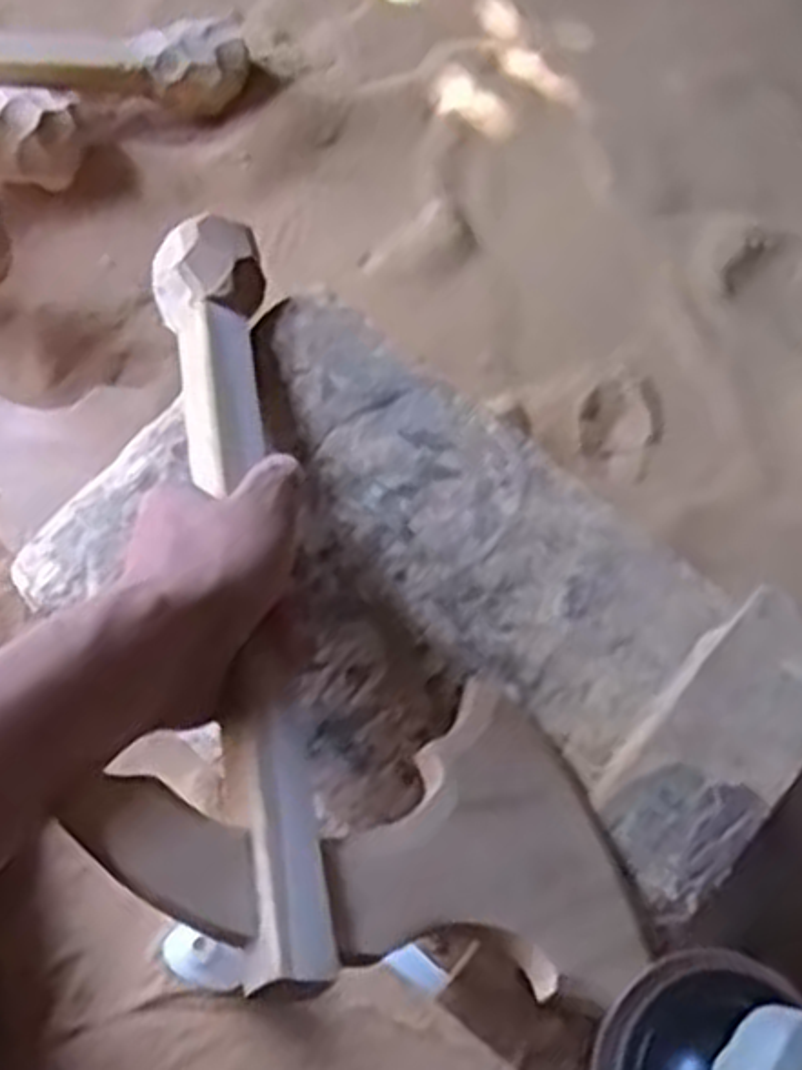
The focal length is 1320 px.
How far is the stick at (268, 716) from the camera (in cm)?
53.6
